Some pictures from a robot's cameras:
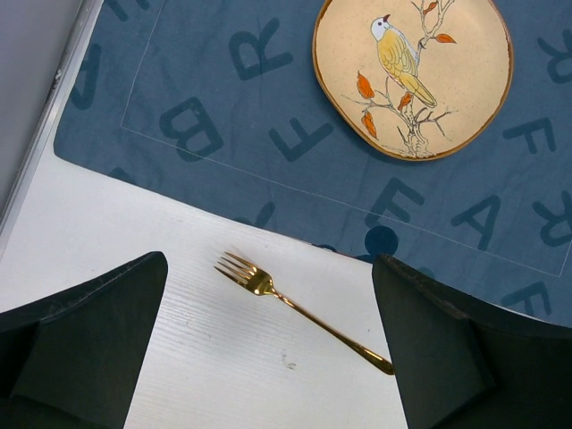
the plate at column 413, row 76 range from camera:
13.7 in
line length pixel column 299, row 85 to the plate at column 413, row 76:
4.5 in
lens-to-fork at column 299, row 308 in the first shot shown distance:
13.4 in
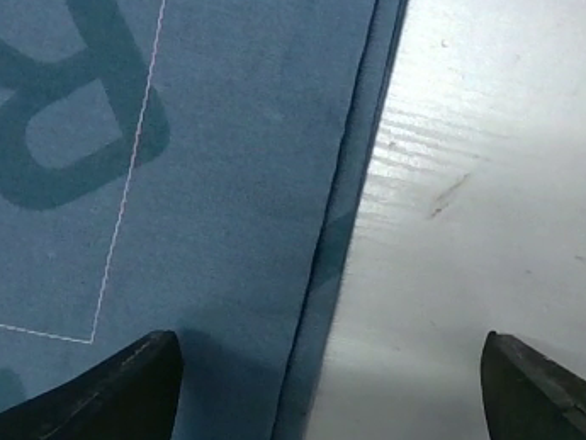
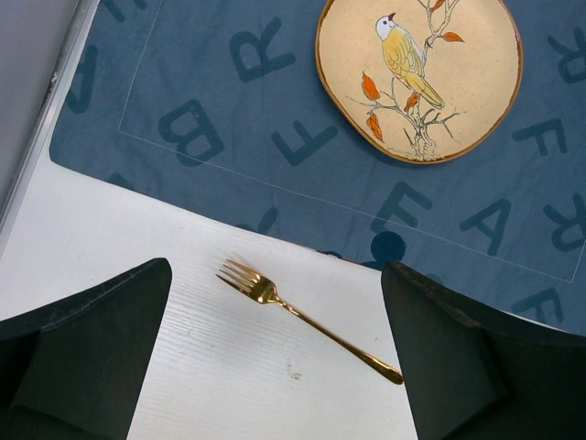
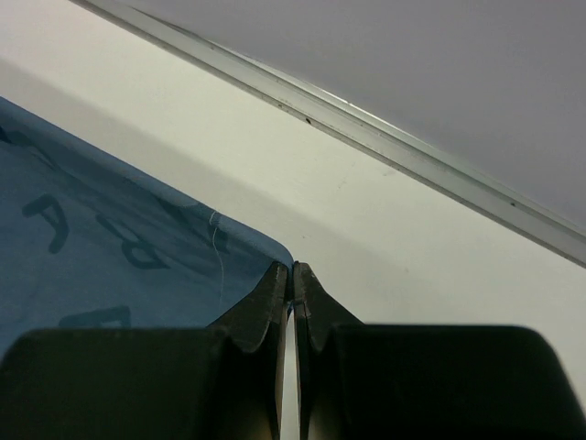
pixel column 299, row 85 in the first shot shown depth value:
13.4 in
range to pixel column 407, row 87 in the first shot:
13.7 in
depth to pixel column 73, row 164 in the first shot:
12.6 in
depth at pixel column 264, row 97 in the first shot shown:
13.3 in
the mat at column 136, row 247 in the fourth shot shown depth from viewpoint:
11.8 in
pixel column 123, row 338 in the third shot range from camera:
4.3 in
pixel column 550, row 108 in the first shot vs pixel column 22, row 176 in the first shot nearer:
pixel column 22, row 176 in the first shot
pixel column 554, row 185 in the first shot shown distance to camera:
14.7 in
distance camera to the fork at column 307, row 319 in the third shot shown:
13.4 in
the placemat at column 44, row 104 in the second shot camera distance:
6.5 in
